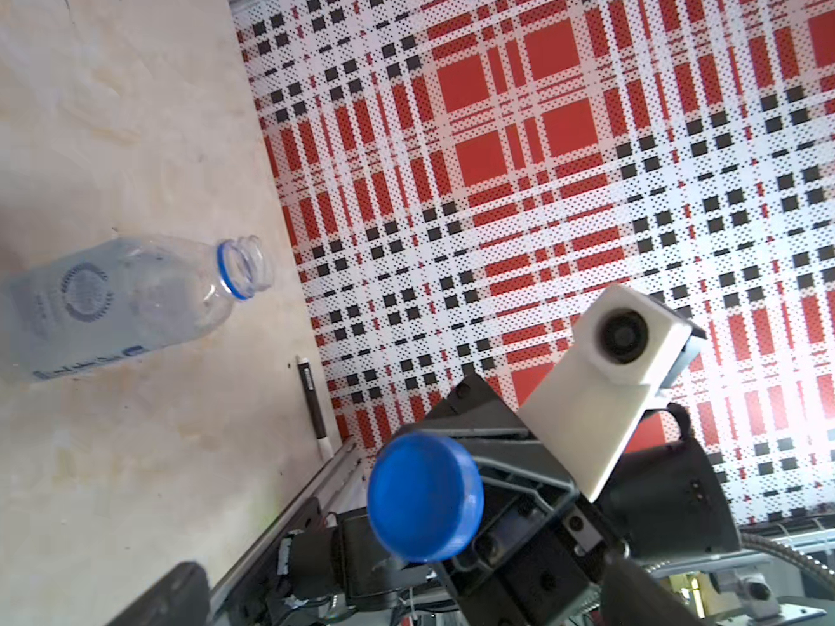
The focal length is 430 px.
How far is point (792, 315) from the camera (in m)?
0.63
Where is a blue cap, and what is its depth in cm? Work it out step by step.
Pixel: (423, 493)
Opposite edges: (367, 497), (482, 497)
Size in pixels = 482 - 367 = 115 px
Actual size ≈ 3.0 cm
Depth = focal length × actual size / size in pixels = 430 × 3.0 / 115 = 11.2 cm
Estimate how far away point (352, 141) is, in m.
0.72
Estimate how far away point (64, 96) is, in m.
0.33
